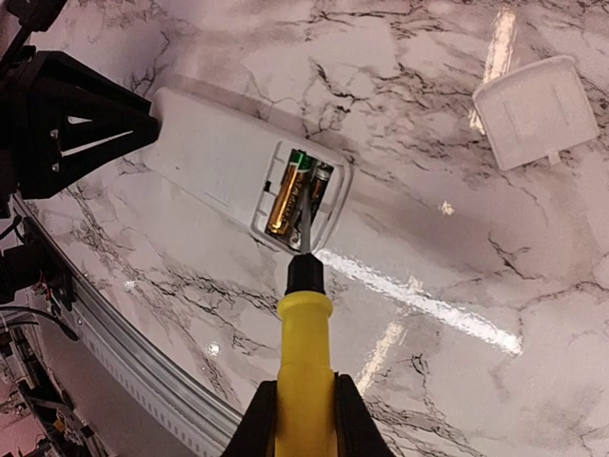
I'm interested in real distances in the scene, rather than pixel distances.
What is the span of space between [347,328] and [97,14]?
0.343 m

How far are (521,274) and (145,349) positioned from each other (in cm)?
31.6

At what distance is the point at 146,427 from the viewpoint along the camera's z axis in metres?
0.347

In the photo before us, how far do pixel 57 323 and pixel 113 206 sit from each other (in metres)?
0.240

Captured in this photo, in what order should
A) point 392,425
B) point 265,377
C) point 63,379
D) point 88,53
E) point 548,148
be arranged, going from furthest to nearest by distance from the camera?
point 63,379 > point 88,53 > point 265,377 > point 392,425 > point 548,148

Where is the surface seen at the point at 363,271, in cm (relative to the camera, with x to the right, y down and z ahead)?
(3.2, 2.2, 15.6)

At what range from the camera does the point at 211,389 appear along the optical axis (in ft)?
0.800

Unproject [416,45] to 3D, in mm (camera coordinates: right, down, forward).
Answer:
(51, -78, 121)

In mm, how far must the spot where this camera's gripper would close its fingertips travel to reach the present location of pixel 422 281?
78

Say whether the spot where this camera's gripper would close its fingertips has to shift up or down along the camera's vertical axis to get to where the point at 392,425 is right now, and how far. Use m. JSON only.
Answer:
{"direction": "down", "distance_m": 0.068}

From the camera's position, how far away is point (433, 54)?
0.388ft

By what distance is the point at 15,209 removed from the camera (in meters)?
0.478

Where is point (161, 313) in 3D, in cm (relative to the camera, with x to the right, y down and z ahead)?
(-11.4, 7.3, 25.3)

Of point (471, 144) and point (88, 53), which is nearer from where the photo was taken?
point (471, 144)

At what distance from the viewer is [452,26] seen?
0.363 ft

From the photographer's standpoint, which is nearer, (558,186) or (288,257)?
(558,186)

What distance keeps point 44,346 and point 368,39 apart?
2.746 ft

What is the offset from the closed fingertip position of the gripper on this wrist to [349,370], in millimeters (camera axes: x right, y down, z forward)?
(28, 31, 79)

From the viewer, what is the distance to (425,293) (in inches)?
5.63

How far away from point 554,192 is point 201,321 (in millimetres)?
229

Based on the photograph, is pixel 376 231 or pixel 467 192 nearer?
pixel 467 192

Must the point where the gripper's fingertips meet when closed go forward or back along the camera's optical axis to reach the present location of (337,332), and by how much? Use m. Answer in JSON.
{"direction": "forward", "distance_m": 0.077}

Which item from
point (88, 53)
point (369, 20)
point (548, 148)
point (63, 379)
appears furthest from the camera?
point (63, 379)

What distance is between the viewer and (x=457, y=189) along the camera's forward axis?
0.416 feet

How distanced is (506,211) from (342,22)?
11.3 cm

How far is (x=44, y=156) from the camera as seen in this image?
133 mm

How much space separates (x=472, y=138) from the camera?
0.391ft
